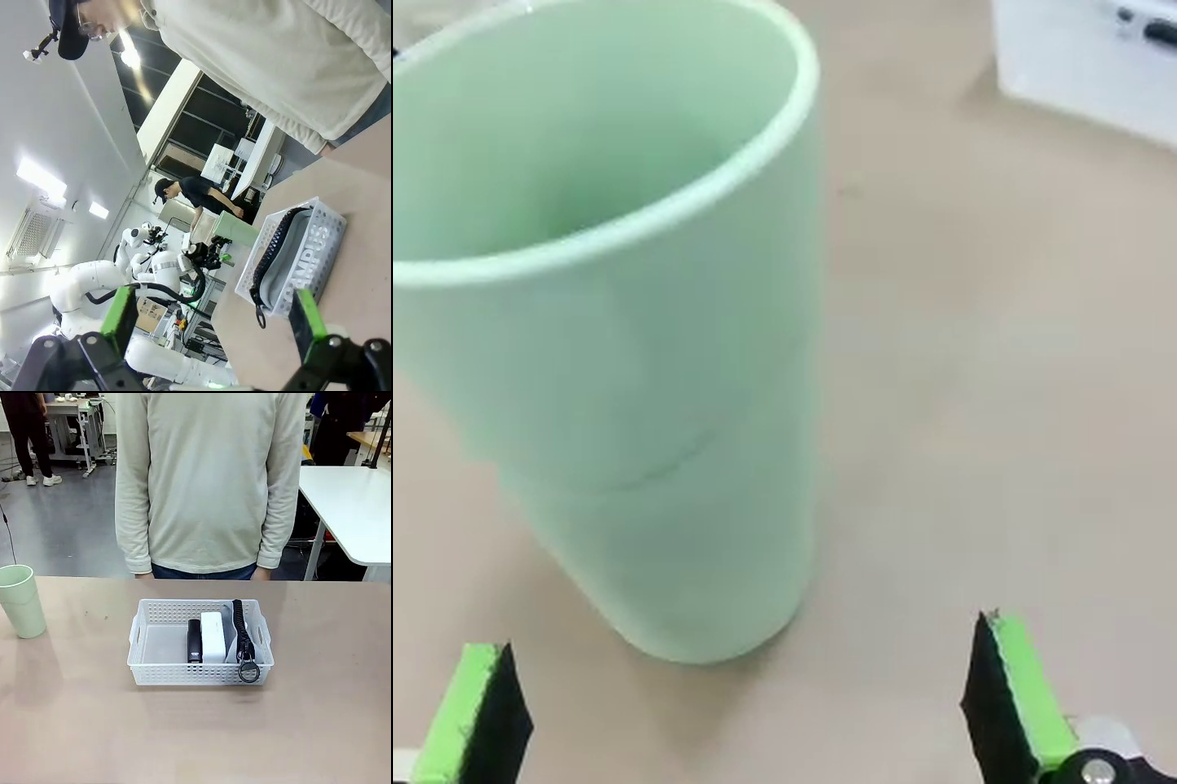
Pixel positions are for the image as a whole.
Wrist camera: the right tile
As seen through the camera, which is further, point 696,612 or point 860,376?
point 860,376

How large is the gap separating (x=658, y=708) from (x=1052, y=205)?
24.9cm

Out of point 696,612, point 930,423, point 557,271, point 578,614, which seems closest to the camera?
point 557,271

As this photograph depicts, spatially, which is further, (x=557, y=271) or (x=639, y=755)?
(x=639, y=755)

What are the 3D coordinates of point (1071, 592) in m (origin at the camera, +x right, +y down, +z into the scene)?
(0.084, 0.056, 0.223)

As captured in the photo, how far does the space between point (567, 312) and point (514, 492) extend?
6.1 centimetres

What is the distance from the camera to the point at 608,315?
10.1 centimetres

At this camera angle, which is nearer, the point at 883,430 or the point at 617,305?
the point at 617,305

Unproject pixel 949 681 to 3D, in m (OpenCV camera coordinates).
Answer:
(0.046, 0.078, 0.211)

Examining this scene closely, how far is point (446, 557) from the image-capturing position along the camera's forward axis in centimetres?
24.7

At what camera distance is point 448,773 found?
0.094m

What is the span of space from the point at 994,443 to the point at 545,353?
18.4cm

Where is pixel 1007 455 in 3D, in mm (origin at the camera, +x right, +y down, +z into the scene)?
(71, 20, 254)

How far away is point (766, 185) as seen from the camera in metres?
0.105

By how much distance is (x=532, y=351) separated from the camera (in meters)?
0.103

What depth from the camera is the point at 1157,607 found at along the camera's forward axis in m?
0.216

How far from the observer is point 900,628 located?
222 mm

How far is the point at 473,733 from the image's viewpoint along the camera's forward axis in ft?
0.343

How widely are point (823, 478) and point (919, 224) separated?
0.126 m

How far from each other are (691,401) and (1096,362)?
0.195 meters

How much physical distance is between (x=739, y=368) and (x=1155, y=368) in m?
0.200

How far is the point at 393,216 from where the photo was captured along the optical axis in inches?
5.54

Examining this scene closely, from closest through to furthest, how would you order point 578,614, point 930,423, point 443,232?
point 443,232
point 578,614
point 930,423
